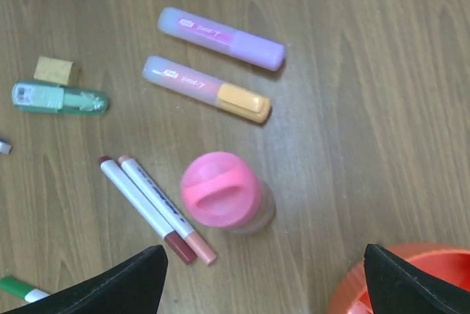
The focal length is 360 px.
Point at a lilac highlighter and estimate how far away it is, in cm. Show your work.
Pixel: (201, 31)
Edge pixels: (159, 17), (283, 60)
Size in the image = √((283 - 159)² + (60 - 17)²) = 131 px
Actual size ≈ 11.9 cm
Distance from the camera = focal length × actual size / size in the image = 360 × 11.9 / 131 = 32.7 cm
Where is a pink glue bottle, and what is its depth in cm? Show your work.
Pixel: (225, 197)
Edge pixels: (201, 222), (252, 170)
Size in the image = √((252 - 201)² + (222 - 170)²) = 73 px
Actual size ≈ 3.9 cm
Distance from the camera = focal length × actual size / size in the image = 360 × 3.9 / 73 = 19.2 cm
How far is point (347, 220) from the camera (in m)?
0.312
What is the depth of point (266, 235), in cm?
31.4
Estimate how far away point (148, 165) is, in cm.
32.3
